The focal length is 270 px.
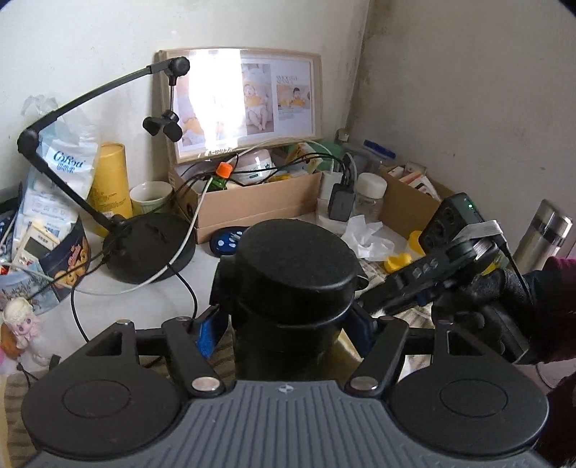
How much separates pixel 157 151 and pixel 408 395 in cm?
55.9

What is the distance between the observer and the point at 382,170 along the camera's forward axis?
557 mm

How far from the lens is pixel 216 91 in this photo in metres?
0.455

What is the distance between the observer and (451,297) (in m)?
0.195

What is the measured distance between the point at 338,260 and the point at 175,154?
431mm

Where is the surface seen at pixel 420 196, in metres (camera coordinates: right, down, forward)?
(0.277, -0.089, 0.500)

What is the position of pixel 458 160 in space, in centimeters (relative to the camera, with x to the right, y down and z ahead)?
(40.8, -18.8, 52.0)

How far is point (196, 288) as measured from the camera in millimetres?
368

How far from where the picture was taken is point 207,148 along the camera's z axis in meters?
0.488

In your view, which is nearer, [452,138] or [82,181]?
[82,181]

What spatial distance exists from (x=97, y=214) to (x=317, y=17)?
63.4cm

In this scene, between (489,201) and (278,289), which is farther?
(489,201)

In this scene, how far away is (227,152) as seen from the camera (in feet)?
1.667

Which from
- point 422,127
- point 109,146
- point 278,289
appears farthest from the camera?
point 422,127

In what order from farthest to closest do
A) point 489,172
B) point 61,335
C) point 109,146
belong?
point 489,172 > point 109,146 > point 61,335

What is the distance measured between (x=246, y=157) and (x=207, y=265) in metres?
0.212

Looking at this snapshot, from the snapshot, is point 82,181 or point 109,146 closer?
point 82,181

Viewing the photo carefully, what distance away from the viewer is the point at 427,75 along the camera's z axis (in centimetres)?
50.6

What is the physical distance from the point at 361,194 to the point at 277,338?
49.4cm

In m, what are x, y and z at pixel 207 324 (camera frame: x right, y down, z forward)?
(-0.031, 0.033, 0.100)

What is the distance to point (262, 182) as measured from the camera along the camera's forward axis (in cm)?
50.6

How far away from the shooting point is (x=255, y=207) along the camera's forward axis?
47.9cm

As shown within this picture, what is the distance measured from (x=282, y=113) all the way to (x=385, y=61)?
13.53 inches
